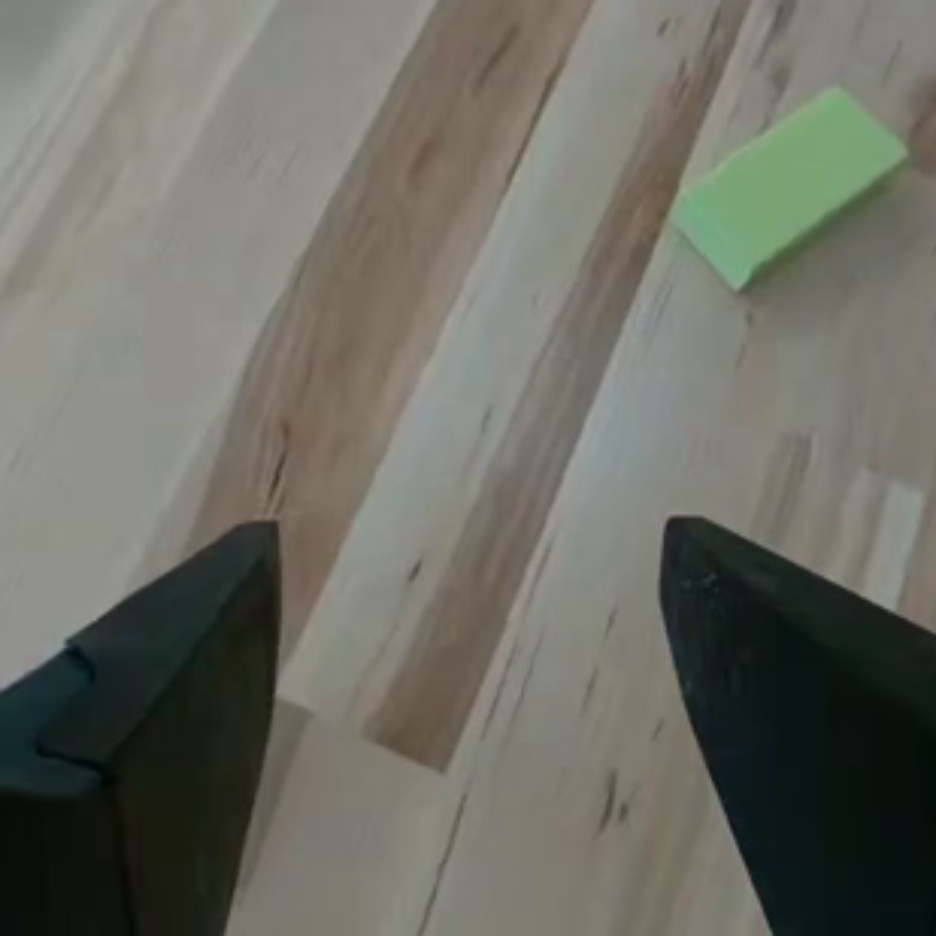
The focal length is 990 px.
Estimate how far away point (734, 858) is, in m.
0.225
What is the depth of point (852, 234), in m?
0.276
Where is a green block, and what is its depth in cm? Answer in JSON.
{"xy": [828, 152], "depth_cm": 26.7}
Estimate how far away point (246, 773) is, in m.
0.089
